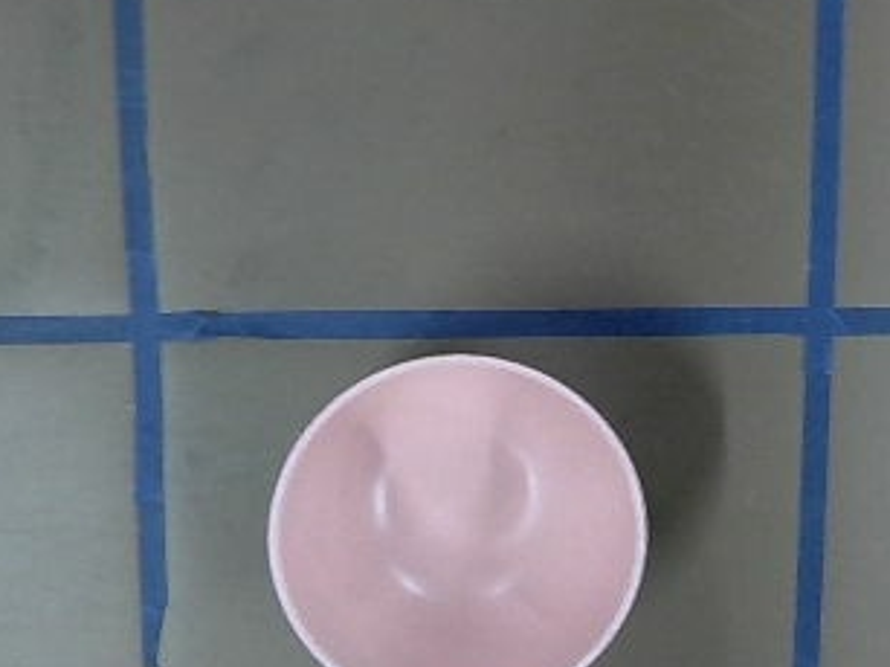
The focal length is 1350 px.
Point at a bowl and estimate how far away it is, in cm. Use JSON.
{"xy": [456, 503], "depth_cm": 47.8}
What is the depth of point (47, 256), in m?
0.459
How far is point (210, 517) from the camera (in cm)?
47.9
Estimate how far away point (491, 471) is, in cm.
47.6
